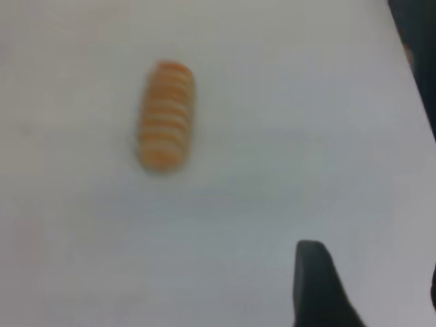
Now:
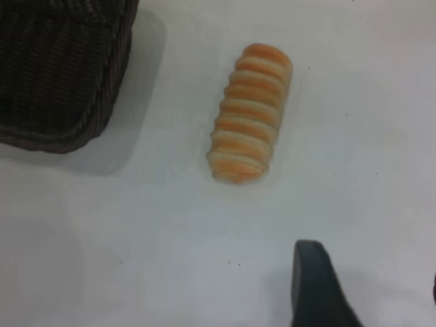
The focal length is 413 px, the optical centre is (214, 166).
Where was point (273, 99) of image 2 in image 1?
[186, 100]
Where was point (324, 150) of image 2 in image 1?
[234, 139]
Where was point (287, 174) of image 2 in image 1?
[207, 160]
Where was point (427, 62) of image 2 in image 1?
[300, 69]
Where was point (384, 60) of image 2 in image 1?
[268, 72]
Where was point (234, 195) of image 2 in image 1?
[164, 183]
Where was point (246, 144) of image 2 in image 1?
[169, 133]
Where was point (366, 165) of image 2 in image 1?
[268, 145]
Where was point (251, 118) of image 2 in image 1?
[170, 114]
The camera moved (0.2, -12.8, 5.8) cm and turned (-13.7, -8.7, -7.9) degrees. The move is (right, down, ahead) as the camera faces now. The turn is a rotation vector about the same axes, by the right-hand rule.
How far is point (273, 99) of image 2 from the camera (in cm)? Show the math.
Same point in image 1: (186, 100)
Lens distortion: small
Corrected for the turn = (186, 100) rotated by (13.7, 8.7, 7.9) degrees = (266, -7)
Disparity in y = -7 - 99 = -106 px
Pixels from centre = -7 - 166 = -173 px
Depth = (focal length * move down - pixels from centre * move ahead) / disparity = (413 * (-12.8) - (-173) * 5.8) / (-106) = (-5286.4 - (-1003.4)) / (-106) = -4283 / (-106) = 40.4 cm
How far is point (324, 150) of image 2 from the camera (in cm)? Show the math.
Same point in image 1: (234, 139)
Lens distortion: small
Corrected for the turn = (234, 139) rotated by (13.7, 8.7, 7.9) degrees = (311, 43)
Disparity in y = 43 - 150 = -107 px
Pixels from centre = 43 - 166 = -123 px
Depth = (focal length * move down - pixels from centre * move ahead) / disparity = (413 * (-12.8) - (-123) * 5.8) / (-107) = (-5286.4 - (-713.4)) / (-107) = -4573 / (-107) = 42.7 cm
